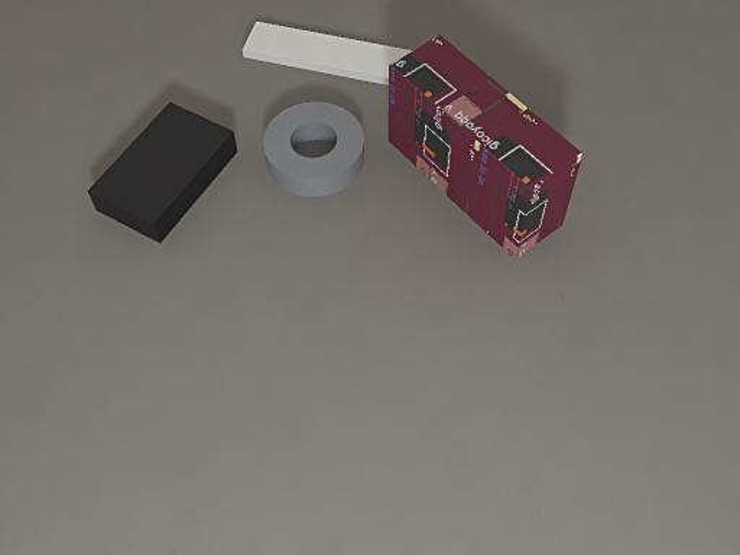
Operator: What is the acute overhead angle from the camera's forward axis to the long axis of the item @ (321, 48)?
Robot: 73°
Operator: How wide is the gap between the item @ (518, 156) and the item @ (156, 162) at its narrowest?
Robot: 10.5 centimetres
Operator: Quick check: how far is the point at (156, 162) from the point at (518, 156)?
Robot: 23.8 centimetres
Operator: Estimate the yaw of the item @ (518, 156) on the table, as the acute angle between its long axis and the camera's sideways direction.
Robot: 51°
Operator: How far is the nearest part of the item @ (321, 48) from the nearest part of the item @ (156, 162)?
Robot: 7.8 centimetres
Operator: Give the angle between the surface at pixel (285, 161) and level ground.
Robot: 0°
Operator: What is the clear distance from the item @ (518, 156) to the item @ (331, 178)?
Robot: 1.8 centimetres
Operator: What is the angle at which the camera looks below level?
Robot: 58°
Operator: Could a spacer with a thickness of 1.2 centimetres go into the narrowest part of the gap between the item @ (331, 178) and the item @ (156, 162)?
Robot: yes
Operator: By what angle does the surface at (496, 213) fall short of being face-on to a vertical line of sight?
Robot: 90°
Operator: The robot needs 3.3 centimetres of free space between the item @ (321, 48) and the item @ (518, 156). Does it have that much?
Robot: no
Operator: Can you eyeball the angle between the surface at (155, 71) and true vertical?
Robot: 90°
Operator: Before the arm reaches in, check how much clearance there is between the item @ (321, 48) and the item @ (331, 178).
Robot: 4.4 centimetres
